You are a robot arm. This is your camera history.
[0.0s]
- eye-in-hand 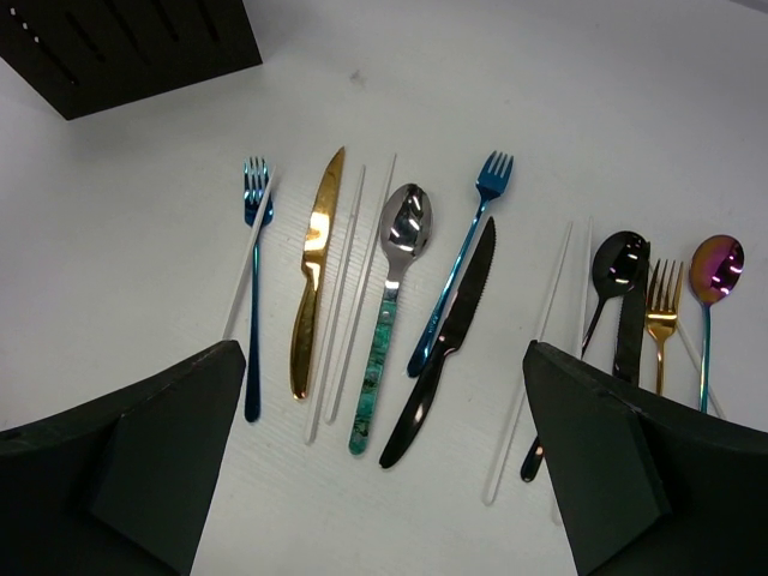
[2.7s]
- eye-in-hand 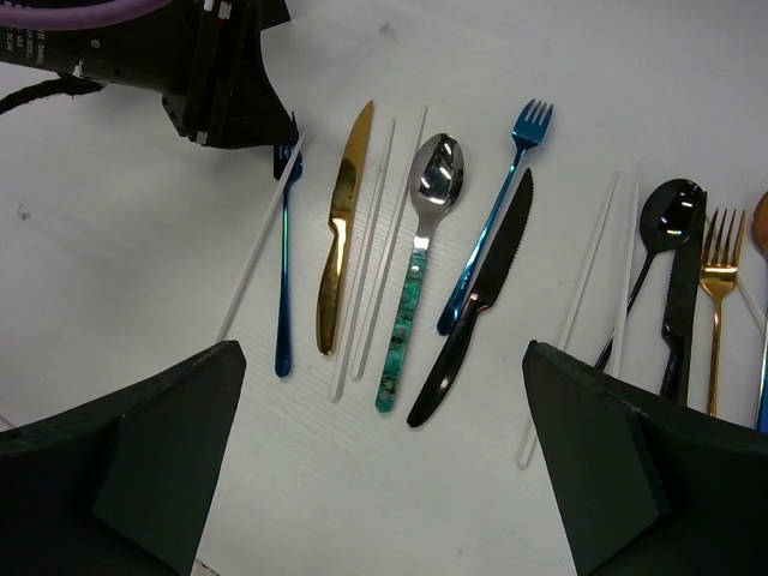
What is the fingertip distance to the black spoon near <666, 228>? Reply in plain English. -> Right now, the black spoon near <666, 228> is 280 millimeters from the gripper tips.
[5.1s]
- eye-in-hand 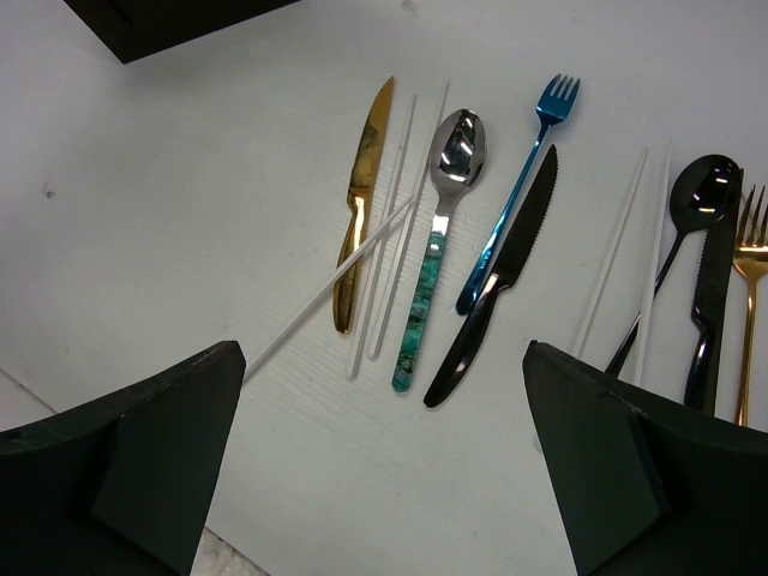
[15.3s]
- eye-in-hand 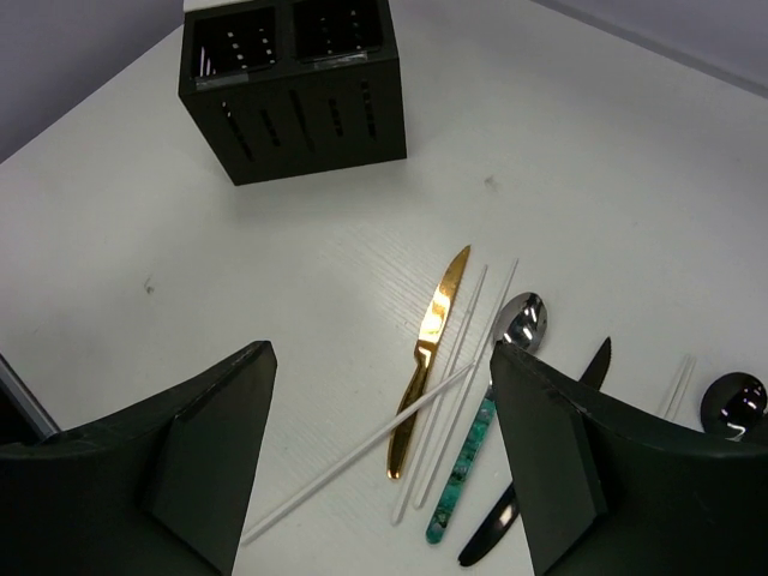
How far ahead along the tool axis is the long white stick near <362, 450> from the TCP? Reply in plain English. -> The forward offset of the long white stick near <362, 450> from the gripper's fingertips along the approach axis is 66 millimeters.
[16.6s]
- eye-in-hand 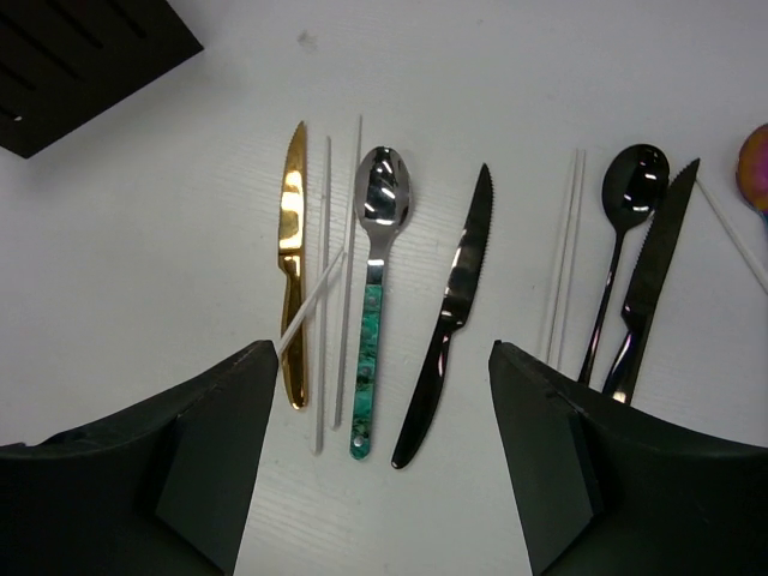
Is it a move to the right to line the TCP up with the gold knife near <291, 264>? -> nope
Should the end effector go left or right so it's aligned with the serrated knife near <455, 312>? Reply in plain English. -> The serrated knife near <455, 312> lies to the gripper's right.
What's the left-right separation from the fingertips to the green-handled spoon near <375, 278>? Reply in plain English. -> Taken left-right from the claw, the green-handled spoon near <375, 278> is located 4 millimeters to the left.
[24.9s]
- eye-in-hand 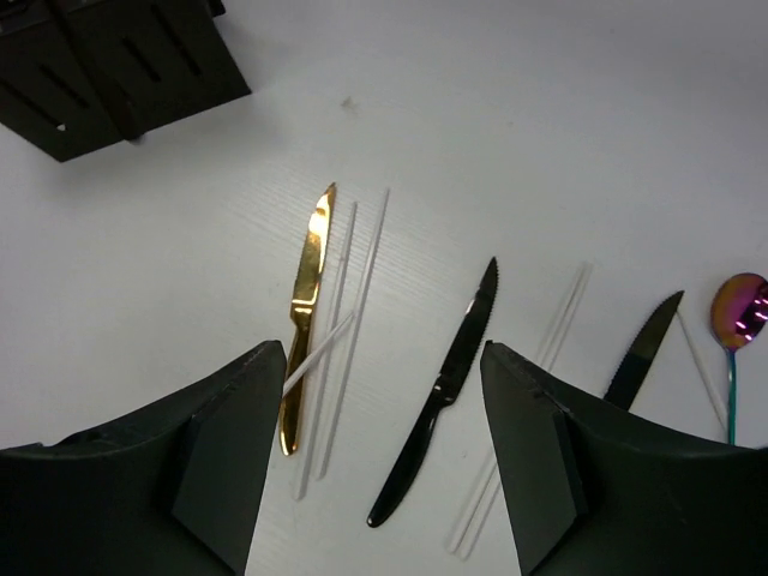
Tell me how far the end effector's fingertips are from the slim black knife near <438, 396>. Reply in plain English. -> The distance from the fingertips to the slim black knife near <438, 396> is 208 millimeters.
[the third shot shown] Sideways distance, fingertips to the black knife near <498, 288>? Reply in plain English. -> The side offset from the fingertips to the black knife near <498, 288> works out to 82 millimeters to the right.
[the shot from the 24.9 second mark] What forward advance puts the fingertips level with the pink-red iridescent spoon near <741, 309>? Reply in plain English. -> The gripper's remaining advance to be level with the pink-red iridescent spoon near <741, 309> is 120 millimeters.
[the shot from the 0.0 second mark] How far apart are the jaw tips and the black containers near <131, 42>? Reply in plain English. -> From the end effector fingertips to the black containers near <131, 42> it is 374 millimeters.
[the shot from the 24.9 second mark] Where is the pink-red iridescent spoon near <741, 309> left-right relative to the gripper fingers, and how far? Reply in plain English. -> The arm's lateral step to align the jaws with the pink-red iridescent spoon near <741, 309> is 251 millimeters to the right.
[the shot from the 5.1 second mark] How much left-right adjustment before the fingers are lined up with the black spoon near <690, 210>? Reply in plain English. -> Measured left/right from the fingertips, the black spoon near <690, 210> sits 210 millimeters to the right.
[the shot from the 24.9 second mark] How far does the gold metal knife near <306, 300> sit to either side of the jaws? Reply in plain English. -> The horizontal offset in the image from the tool tip to the gold metal knife near <306, 300> is 59 millimeters to the left.
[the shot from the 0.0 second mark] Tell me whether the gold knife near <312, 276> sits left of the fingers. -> yep
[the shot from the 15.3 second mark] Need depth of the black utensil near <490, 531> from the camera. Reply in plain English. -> Looking through the camera, the black utensil near <490, 531> is about 343 millimeters away.
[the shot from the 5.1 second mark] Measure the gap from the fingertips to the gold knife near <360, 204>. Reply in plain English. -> Measured from the fingertips, the gold knife near <360, 204> is 230 millimeters away.
